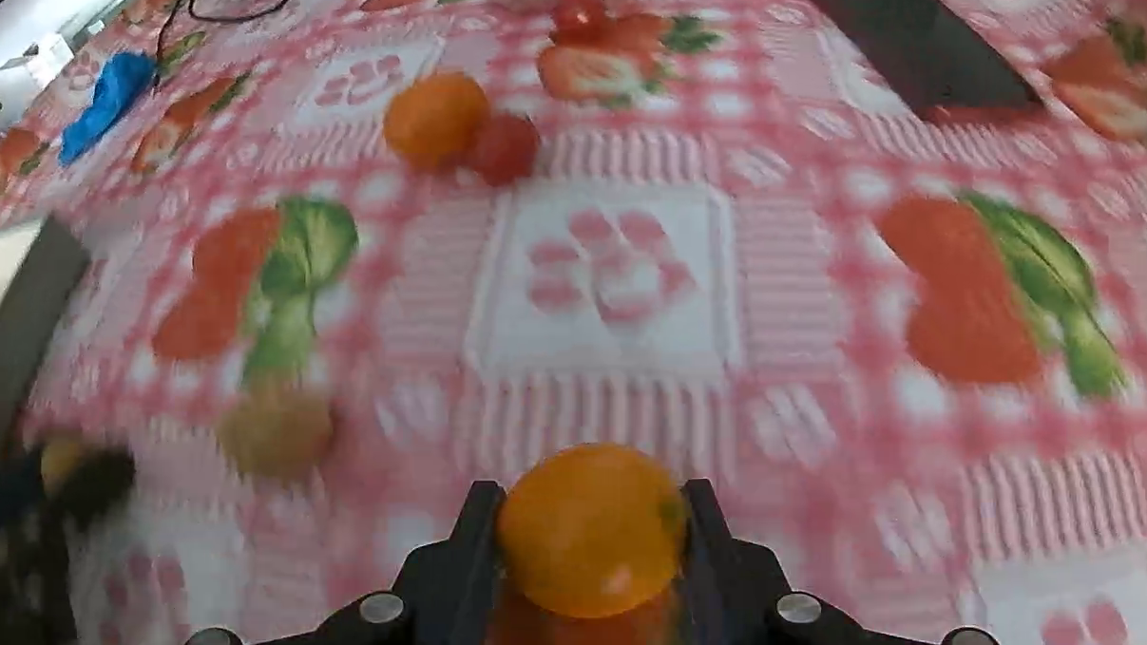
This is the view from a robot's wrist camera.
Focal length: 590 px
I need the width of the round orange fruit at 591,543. 3.5cm
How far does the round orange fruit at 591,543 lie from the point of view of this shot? 9.8cm
